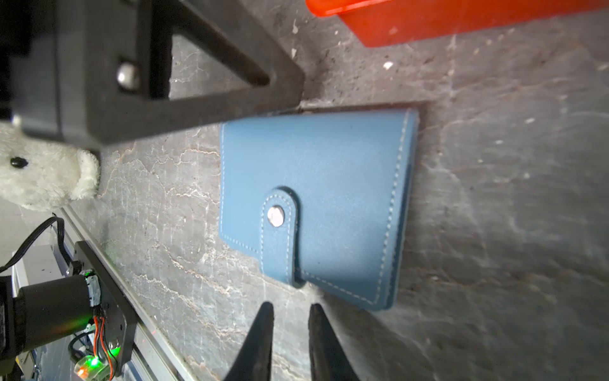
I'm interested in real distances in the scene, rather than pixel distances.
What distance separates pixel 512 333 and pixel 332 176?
7.9 centimetres

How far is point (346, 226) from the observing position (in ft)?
0.275

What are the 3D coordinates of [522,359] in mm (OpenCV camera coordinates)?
(78, 53, 71)

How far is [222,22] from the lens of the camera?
73 millimetres

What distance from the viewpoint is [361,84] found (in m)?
0.102

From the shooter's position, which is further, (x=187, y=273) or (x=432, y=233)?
(x=187, y=273)

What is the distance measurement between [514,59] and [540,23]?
0.44 inches

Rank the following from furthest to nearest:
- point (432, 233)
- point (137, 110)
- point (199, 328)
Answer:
point (199, 328) → point (432, 233) → point (137, 110)

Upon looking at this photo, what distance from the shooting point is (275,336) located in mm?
127

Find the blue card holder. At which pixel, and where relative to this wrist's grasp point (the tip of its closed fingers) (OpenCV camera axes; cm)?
(329, 165), offset (1.7, -6.0, -0.7)

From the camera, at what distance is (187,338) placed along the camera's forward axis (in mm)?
177

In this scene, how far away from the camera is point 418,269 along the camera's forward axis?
8.8 cm

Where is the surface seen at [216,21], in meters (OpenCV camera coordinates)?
(-0.025, -0.054, 0.072)

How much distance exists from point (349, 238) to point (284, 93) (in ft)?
0.208

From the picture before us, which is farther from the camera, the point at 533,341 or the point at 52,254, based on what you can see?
the point at 52,254

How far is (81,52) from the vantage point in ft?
0.182

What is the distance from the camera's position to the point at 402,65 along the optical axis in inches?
3.64
